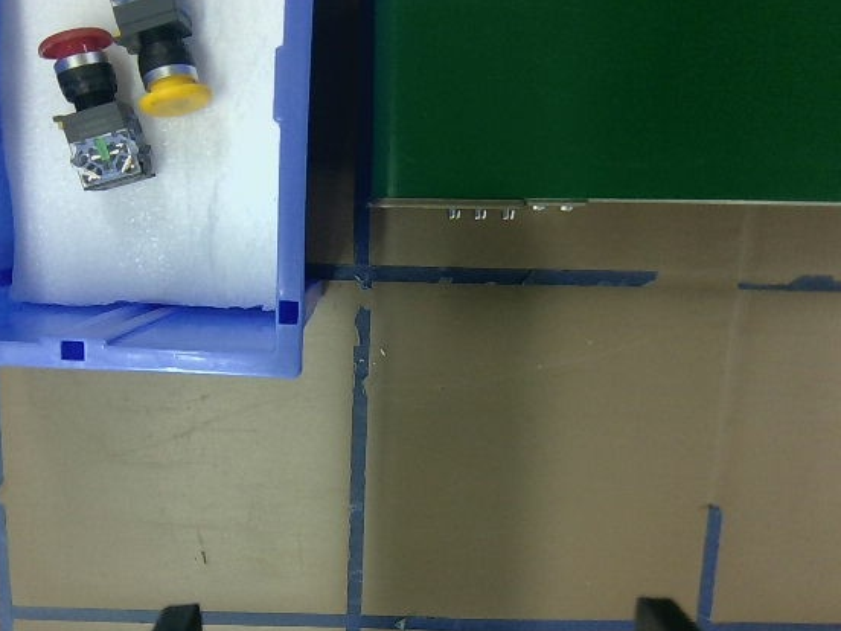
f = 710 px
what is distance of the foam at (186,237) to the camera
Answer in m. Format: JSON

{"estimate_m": 0.401}

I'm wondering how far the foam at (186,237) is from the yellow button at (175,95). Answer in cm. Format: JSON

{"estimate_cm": 7.5}

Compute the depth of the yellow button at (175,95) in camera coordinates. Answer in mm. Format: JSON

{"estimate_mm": 369}

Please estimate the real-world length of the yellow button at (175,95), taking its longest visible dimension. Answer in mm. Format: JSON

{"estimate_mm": 34}

